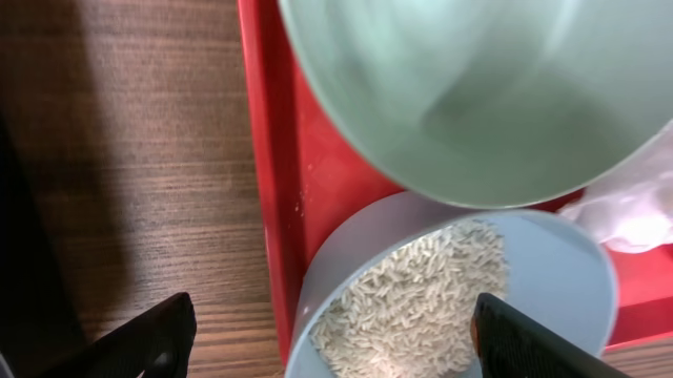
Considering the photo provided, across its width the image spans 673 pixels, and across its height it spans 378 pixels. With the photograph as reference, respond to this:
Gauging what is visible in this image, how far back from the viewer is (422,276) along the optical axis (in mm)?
139

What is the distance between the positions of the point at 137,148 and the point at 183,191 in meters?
0.020

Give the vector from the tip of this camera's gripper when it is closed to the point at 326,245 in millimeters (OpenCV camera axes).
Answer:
(-3, -13, 36)

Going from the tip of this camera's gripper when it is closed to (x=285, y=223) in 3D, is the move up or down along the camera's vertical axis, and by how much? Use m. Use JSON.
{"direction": "up", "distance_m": 0.022}

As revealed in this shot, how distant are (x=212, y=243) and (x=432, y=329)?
0.098m

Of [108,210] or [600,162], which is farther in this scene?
[108,210]

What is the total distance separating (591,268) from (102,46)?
174mm

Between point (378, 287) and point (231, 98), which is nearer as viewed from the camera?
point (231, 98)

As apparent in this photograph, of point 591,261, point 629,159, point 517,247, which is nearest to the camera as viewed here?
point 629,159

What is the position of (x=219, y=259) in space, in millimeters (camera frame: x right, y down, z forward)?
(-46, 27, 134)

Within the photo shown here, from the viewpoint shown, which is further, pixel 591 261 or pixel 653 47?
pixel 591 261

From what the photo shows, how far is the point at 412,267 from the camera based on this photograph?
0.453 feet

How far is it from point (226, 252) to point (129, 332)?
6.4 cm

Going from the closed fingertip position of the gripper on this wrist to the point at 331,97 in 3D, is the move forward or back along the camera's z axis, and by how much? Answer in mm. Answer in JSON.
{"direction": "back", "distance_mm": 19}

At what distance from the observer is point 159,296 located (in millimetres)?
134

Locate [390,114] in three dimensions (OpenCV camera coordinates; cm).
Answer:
(1.8, -2.6, 11.7)

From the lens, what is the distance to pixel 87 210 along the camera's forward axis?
116 mm

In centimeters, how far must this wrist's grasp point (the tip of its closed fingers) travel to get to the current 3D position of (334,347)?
5.7

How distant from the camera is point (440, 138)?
115mm

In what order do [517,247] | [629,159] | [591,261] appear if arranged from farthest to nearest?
[517,247]
[591,261]
[629,159]

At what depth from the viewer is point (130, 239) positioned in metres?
0.123

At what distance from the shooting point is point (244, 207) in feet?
0.420

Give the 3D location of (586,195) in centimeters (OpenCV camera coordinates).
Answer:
(9.5, 0.2, 12.8)

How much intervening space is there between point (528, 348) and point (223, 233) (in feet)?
0.340

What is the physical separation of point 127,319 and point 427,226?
0.123m

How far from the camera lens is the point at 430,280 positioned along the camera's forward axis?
14.0 centimetres

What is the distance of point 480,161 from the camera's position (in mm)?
104
